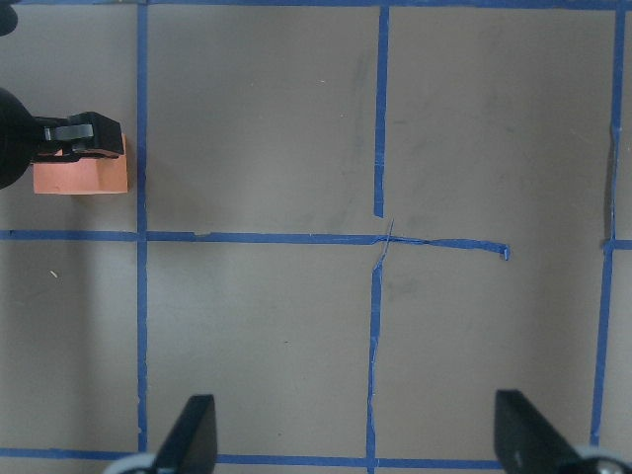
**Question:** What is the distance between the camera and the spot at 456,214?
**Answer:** 0.470m

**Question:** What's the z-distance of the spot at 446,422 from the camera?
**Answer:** 0.486m

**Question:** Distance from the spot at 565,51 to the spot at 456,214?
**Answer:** 0.195m

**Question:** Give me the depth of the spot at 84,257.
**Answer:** 0.479m

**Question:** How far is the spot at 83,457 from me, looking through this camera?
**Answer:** 0.494m

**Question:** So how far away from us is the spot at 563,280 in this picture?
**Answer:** 0.474m

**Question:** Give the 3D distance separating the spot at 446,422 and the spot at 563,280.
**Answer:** 0.192m

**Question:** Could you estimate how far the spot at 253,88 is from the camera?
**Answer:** 0.464m

